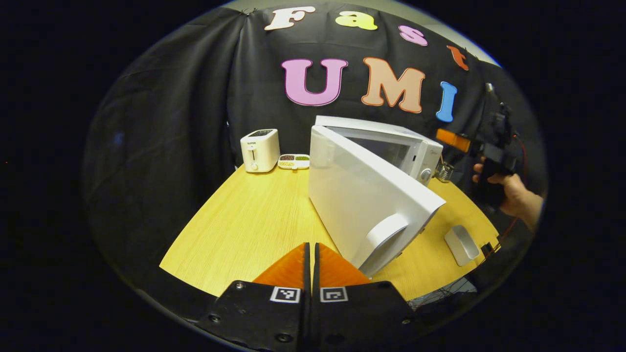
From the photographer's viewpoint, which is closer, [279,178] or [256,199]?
[256,199]

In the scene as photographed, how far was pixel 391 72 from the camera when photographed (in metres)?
0.510

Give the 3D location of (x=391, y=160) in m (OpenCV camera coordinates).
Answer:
(0.277, -0.076, 0.495)

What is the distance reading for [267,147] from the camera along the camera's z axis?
1.882 ft

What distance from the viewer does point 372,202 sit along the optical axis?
0.179 m

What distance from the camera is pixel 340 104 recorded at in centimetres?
66.1

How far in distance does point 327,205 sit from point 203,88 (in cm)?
72.1

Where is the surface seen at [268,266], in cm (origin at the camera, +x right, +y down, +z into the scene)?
(-8.6, 19.3, 25.2)

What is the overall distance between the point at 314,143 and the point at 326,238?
25.6 centimetres

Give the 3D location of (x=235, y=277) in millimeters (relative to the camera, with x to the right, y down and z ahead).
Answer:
(-145, 210, 212)

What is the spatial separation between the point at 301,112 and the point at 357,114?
10.98 inches

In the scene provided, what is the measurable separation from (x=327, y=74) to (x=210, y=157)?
70.6cm

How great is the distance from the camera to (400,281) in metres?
0.214

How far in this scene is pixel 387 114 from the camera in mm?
657

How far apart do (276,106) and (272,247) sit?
0.701 metres

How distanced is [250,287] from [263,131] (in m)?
0.719

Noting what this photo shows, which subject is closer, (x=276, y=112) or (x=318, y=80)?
(x=318, y=80)

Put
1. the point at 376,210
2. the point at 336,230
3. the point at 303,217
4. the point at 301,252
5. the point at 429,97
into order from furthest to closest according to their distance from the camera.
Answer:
1. the point at 429,97
2. the point at 303,217
3. the point at 336,230
4. the point at 376,210
5. the point at 301,252

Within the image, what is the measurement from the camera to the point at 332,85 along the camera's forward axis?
0.607m

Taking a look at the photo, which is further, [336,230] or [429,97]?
[429,97]

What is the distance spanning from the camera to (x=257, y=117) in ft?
2.345

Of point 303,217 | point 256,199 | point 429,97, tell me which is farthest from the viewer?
point 429,97

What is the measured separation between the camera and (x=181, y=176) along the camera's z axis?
0.431m
